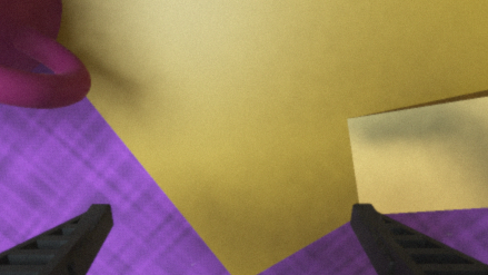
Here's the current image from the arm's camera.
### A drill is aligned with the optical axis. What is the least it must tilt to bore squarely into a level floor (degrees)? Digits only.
13

